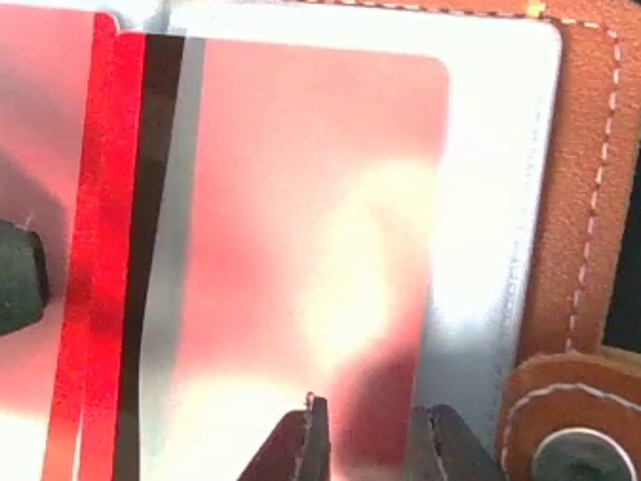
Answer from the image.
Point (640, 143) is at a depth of 8 centimeters.
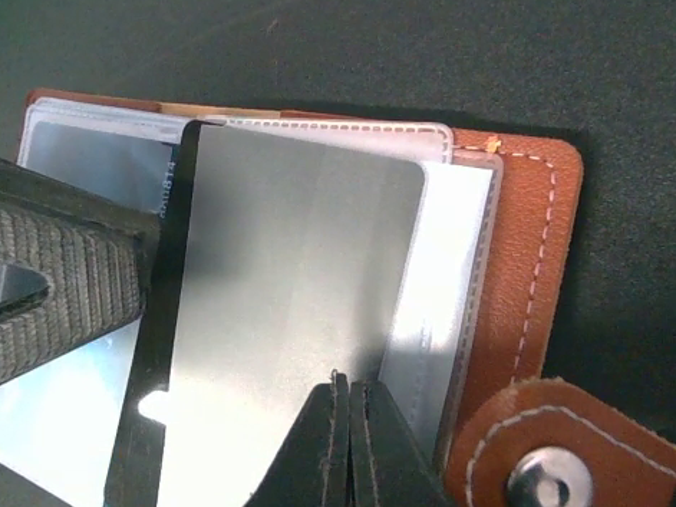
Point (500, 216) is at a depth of 9 centimeters.
